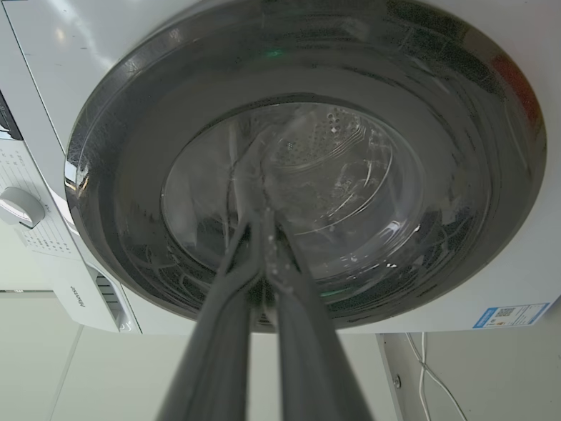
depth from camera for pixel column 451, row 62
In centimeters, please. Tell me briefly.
The camera is 27.3 centimetres from pixel column 451, row 62.
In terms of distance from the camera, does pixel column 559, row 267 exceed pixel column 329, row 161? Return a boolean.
true
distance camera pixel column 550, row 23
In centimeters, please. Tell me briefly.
Approximately 31.4 centimetres.
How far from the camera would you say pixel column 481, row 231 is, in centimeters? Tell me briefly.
41.3 centimetres, roughly.
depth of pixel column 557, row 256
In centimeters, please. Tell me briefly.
The camera is 53.8 centimetres from pixel column 557, row 256.
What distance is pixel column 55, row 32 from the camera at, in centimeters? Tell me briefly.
The camera is 28.6 centimetres from pixel column 55, row 32.
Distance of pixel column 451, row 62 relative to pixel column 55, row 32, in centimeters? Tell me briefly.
Close to 32.7 centimetres.
